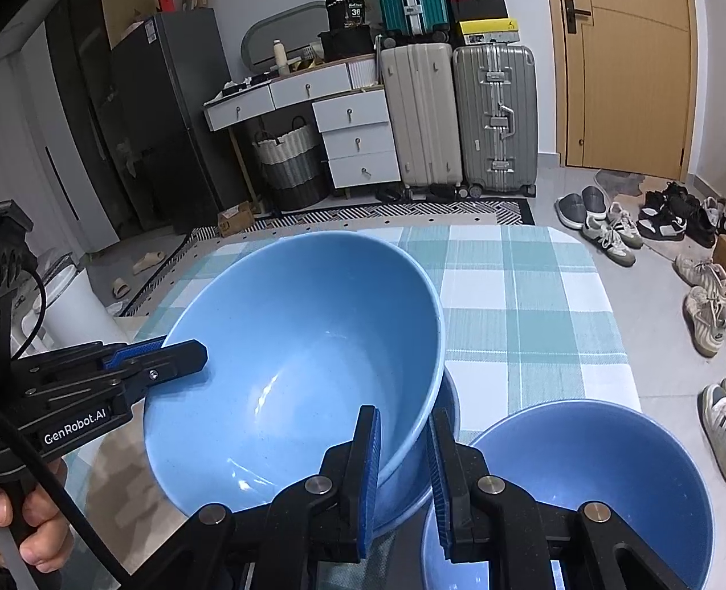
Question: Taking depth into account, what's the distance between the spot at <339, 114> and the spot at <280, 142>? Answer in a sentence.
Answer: The distance is about 41 centimetres.

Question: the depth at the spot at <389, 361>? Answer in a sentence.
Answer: The camera is 19 centimetres from the spot at <389, 361>.

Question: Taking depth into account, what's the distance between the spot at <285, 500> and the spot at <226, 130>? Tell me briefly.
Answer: Somewhere around 260 centimetres.

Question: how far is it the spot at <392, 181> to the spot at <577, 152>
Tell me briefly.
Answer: About 137 centimetres apart.

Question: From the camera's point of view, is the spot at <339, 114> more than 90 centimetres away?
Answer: yep

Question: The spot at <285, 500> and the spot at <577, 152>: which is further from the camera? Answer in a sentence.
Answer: The spot at <577, 152> is the farther one.

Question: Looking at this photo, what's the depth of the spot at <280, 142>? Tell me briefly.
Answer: About 191 centimetres from the camera.

